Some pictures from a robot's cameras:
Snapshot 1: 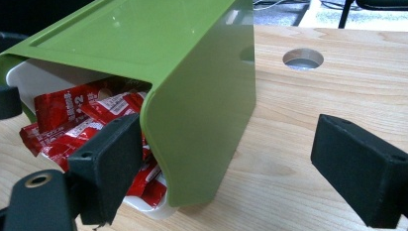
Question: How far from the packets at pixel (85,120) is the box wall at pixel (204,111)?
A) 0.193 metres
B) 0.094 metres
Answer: B

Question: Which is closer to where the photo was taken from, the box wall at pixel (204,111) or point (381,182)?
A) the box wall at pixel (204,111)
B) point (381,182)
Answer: B

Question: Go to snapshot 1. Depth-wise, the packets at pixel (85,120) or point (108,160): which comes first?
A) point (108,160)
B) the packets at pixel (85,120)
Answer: A

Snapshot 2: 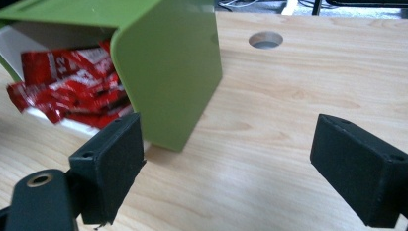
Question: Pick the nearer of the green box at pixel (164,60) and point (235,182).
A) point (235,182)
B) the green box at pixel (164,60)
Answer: B

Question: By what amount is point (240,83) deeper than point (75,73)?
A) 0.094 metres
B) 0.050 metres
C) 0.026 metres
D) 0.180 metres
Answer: A

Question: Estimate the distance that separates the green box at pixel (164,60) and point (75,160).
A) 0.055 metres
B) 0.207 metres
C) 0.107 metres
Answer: C

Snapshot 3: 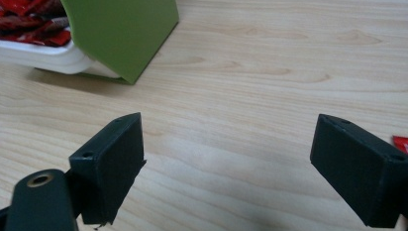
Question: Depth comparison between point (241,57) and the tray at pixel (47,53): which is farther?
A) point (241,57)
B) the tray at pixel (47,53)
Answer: A

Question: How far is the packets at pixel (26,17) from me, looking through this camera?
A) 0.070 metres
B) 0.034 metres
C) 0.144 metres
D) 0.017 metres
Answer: C

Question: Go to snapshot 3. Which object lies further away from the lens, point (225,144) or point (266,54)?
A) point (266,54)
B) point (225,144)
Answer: A

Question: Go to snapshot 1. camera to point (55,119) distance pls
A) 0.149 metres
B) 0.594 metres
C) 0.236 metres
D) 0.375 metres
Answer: A

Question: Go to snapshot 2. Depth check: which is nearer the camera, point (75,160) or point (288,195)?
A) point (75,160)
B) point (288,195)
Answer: A

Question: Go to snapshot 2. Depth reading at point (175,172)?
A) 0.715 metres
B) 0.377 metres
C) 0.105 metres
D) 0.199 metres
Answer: D

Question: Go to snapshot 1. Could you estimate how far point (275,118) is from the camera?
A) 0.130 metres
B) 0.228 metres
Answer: B

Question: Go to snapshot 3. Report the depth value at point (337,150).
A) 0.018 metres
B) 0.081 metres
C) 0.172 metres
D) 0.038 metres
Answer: B

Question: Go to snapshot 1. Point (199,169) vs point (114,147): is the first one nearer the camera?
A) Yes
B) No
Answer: B

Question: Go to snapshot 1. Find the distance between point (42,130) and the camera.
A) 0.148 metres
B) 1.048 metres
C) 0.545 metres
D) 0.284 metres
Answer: A

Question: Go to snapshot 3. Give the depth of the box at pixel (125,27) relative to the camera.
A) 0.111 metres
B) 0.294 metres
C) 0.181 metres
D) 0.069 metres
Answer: C

